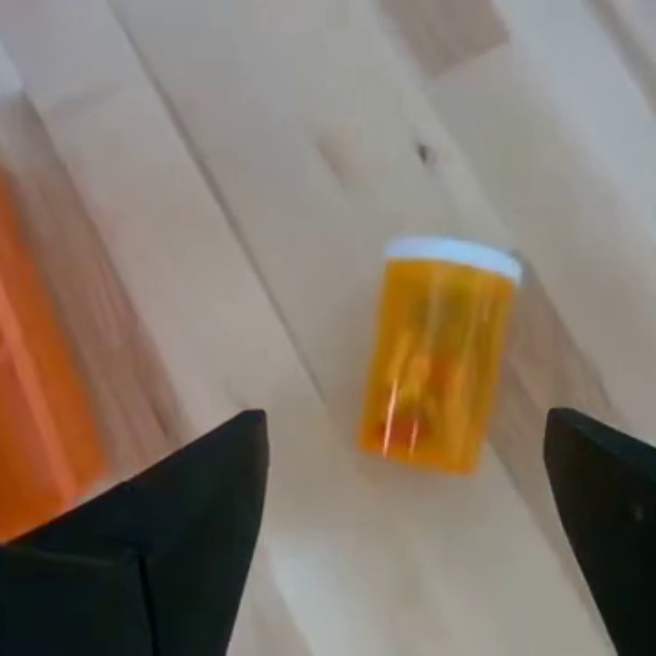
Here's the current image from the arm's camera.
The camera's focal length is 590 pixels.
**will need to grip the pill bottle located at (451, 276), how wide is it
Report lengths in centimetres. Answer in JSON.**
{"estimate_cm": 4.0}

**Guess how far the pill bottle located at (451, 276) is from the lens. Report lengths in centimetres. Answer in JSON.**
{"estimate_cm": 17.7}

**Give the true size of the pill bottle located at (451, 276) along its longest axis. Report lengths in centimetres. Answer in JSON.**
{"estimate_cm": 7.1}

